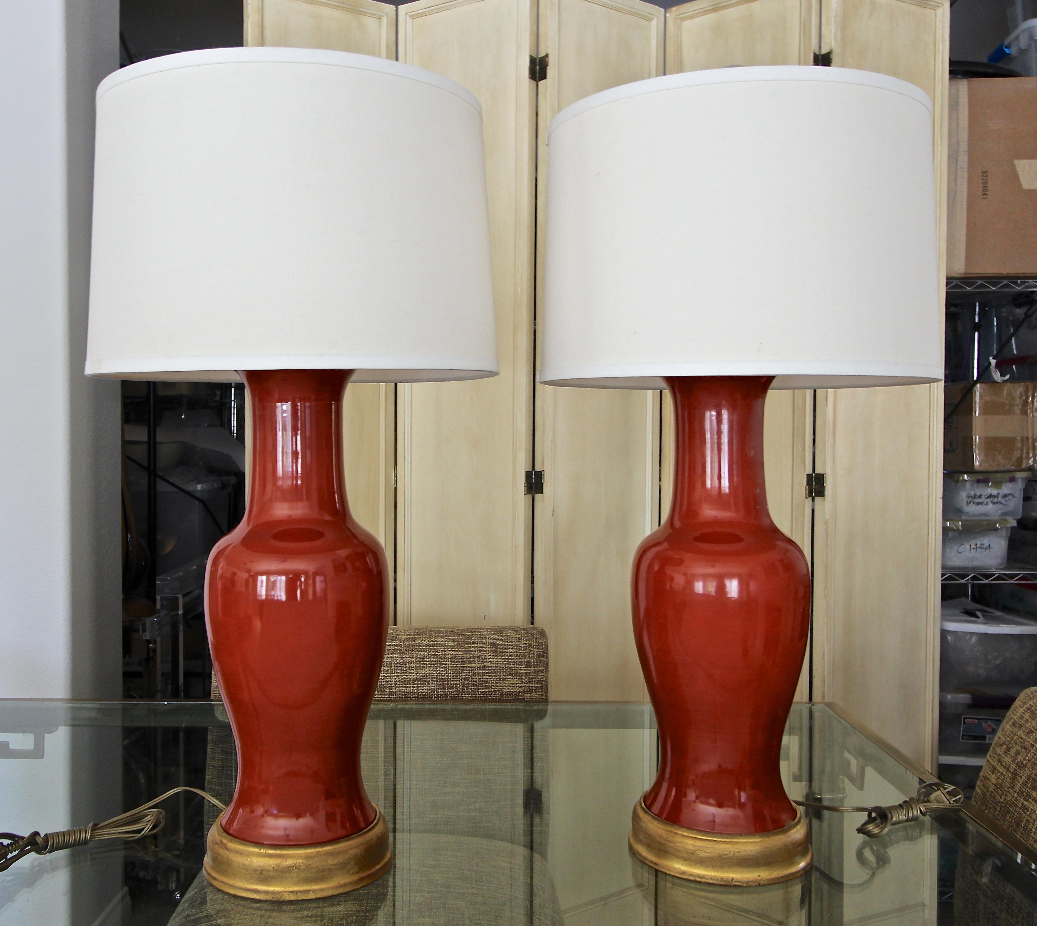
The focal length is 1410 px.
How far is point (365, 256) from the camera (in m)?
1.282
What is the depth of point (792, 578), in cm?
138.6
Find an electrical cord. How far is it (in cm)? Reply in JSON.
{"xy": [900, 810], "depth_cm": 150.9}
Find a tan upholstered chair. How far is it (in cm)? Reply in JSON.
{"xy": [462, 664], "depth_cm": 196.2}
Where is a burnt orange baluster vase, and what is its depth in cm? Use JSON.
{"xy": [297, 656], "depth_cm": 133.9}
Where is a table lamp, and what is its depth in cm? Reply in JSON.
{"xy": [304, 309], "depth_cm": 126.6}
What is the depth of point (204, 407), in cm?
285.5
